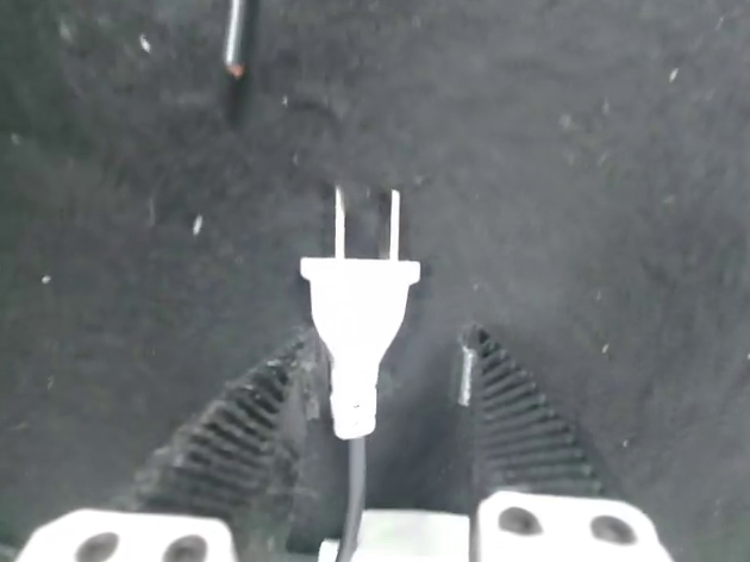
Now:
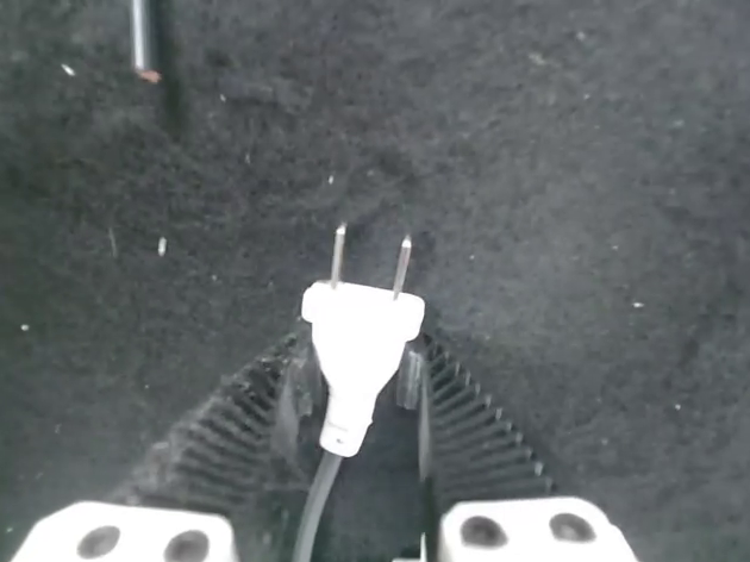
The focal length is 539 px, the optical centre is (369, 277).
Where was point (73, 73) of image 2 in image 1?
[149, 47]
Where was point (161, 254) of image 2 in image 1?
[195, 230]
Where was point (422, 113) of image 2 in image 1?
[461, 145]
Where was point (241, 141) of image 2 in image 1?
[292, 140]
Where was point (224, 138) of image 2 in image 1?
[278, 134]
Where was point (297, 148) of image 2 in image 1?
[343, 155]
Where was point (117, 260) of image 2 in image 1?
[151, 228]
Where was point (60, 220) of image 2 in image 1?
[104, 181]
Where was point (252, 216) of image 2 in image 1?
[289, 209]
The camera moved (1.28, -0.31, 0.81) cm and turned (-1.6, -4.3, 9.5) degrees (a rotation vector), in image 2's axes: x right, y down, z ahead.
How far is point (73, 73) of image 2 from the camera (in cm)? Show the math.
Same point in image 1: (149, 47)
Lens distortion: small
Corrected for the turn = (149, 47) rotated by (1.6, 4.3, -9.5) degrees = (157, 72)
Shift in x = 157 - 73 = 84 px
Pixels from centre = 157 - 369 = -212 px
Depth = (focal length · move right - pixels from centre · move ahead) / shift = (539 · 1.28 - (-212) · 0.81) / 84 = (689.92 - (-171.72)) / 84 = 861.64 / 84 = 10.3 cm
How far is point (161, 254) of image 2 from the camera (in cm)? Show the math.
Same point in image 1: (195, 230)
Lens distortion: small
Corrected for the turn = (195, 230) rotated by (1.6, 4.3, -9.5) degrees = (232, 242)
Shift in x = 232 - 161 = 71 px
Pixels from centre = 232 - 369 = -137 px
Depth = (focal length · move right - pixels from centre · move ahead) / shift = (539 · 1.28 - (-137) · 0.81) / 71 = (689.92 - (-110.97)) / 71 = 800.89 / 71 = 11.3 cm
